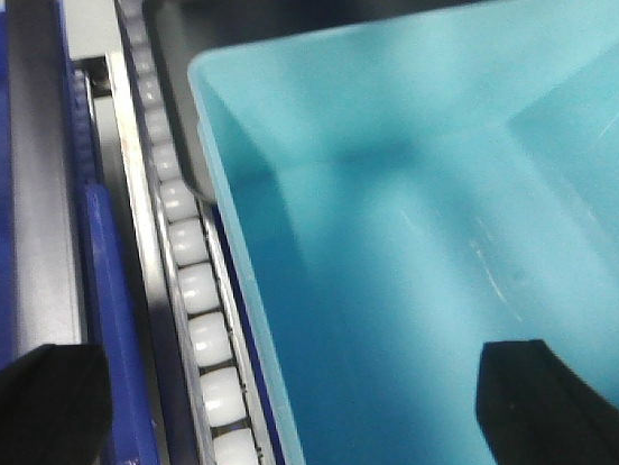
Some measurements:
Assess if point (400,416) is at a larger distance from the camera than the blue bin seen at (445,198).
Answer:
no
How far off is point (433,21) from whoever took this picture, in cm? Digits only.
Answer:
30.4
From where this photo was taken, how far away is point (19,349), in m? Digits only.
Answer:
0.295
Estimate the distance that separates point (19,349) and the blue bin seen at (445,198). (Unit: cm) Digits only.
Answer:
26.5
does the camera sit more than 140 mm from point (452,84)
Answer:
yes
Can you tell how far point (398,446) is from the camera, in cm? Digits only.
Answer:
29.9
